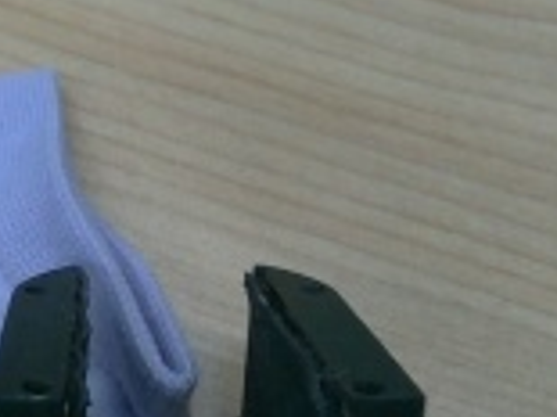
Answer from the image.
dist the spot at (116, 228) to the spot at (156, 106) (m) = 0.025
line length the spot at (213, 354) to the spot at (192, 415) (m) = 0.015
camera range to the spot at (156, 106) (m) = 0.138
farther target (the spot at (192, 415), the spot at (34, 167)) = spot at (34, 167)
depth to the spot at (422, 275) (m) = 0.130
